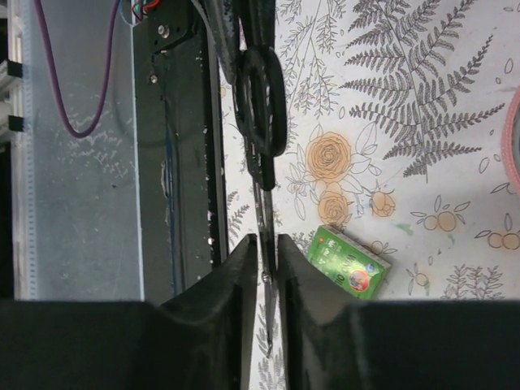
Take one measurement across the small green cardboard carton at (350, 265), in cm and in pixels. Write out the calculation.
Real size ≈ 5.7 cm
Edge pixels: (312, 241), (379, 284)
Size in pixels = √((379 - 312)² + (284 - 241)²) = 80 px
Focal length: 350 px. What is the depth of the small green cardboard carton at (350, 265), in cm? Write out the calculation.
Depth = focal length × real size / size in pixels = 350 × 5.7 / 80 = 24.9 cm
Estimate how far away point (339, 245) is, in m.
0.257
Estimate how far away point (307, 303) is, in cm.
7.6
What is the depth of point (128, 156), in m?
0.448
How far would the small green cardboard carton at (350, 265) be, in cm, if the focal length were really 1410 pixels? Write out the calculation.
Depth = focal length × real size / size in pixels = 1410 × 5.7 / 80 = 100.5 cm
